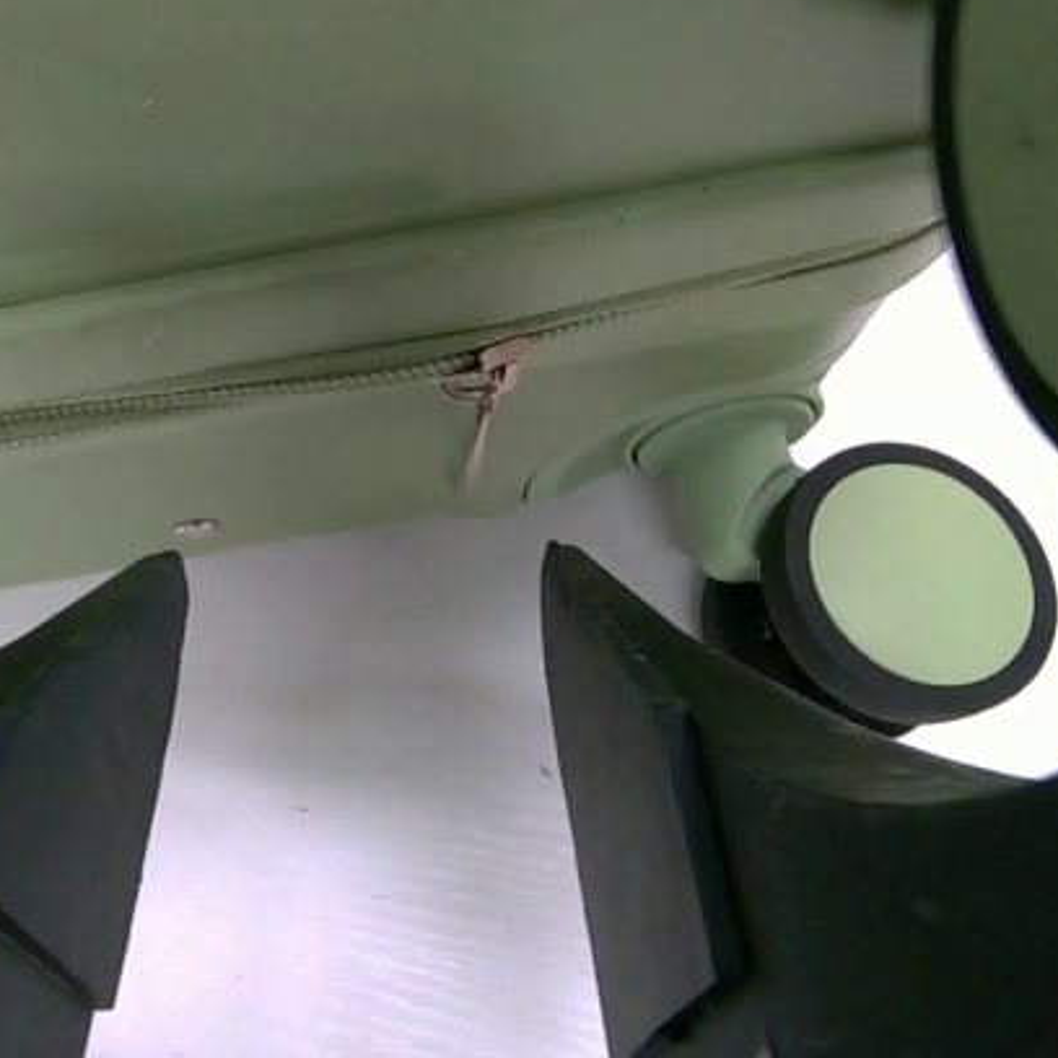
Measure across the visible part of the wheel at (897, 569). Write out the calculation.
Real size ~ 5.7 cm
Opposite edges: (840, 454), (970, 714)
Apparent size = sqrt((970 - 840)**2 + (714 - 454)**2) = 291 px
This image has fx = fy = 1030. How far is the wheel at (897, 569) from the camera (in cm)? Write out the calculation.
Depth = focal length * real size / apparent size = 1030 * 5.7 / 291 = 20.2 cm
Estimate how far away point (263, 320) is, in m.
0.14
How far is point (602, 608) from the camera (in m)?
0.12
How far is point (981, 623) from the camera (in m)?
0.20
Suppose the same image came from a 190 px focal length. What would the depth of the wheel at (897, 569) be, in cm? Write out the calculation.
Depth = focal length * real size / apparent size = 190 * 5.7 / 291 = 3.7 cm
